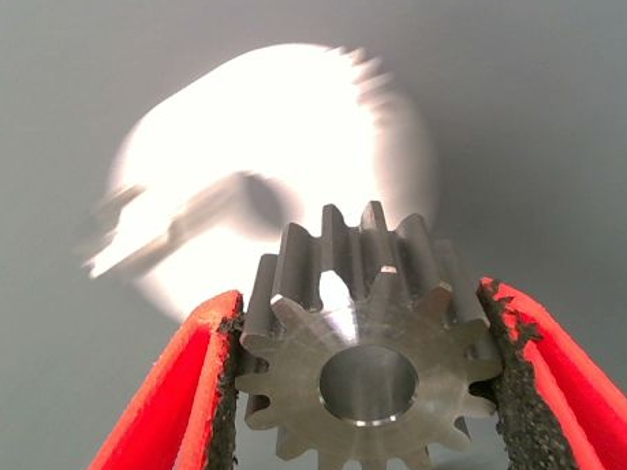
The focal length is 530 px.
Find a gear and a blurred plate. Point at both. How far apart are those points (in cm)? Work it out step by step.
Gear: pixel (366, 369), depth ≈ 8.5 cm
Blurred plate: pixel (275, 176), depth ≈ 23.7 cm
Difference across the image ≈ 3.8 cm
Depth difference = 23.7 - 8.5 = 15.2 cm
Straight-line distance = sqrt(difference across the image^2 + depth difference^2) = sqrt(3.8^2 + 15.2^2) = 15.7 cm
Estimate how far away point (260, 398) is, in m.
0.085
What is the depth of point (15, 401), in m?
0.264
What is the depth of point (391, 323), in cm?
7.6
